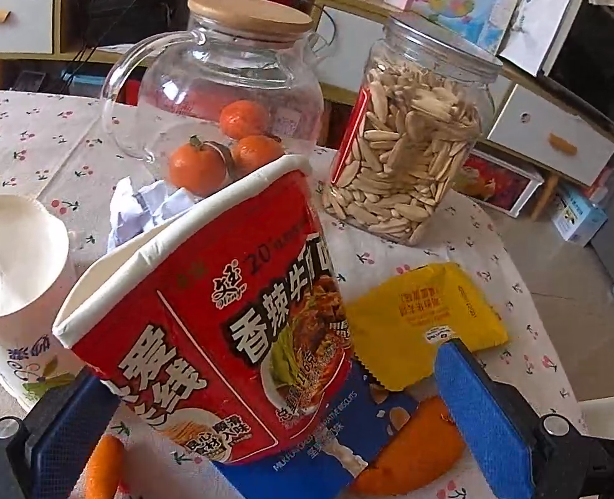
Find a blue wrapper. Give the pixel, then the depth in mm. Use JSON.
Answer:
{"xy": [321, 470], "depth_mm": 141}

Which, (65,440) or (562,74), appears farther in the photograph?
(562,74)

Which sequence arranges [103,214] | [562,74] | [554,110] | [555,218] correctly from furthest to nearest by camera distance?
[555,218] > [554,110] > [562,74] > [103,214]

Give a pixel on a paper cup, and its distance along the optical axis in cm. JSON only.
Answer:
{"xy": [3, 283], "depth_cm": 9.1}

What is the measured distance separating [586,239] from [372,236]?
124.6 cm

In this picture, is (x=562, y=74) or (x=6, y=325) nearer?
(x=6, y=325)

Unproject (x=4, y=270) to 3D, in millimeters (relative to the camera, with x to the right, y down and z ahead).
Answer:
(-95, 7, 94)

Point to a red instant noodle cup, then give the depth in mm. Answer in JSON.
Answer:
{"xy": [221, 321], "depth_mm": 99}

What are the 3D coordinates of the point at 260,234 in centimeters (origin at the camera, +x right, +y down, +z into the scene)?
(-1.3, -0.4, 10.7)

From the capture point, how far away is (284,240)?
0.374 ft

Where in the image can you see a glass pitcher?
(227, 90)

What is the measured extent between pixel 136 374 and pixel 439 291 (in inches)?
8.04

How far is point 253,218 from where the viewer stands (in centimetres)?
10.4

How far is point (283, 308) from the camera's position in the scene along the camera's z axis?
4.58 inches

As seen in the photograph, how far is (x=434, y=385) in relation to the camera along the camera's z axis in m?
0.206

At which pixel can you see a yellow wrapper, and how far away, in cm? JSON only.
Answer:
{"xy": [420, 321], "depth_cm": 22.3}

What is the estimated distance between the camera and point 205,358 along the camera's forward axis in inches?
3.83

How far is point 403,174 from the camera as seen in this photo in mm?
258

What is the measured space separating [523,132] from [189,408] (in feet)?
3.310

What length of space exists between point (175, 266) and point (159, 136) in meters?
0.176

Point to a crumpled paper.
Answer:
(146, 209)

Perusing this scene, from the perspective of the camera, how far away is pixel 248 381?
0.109 meters

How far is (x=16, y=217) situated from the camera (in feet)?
0.349
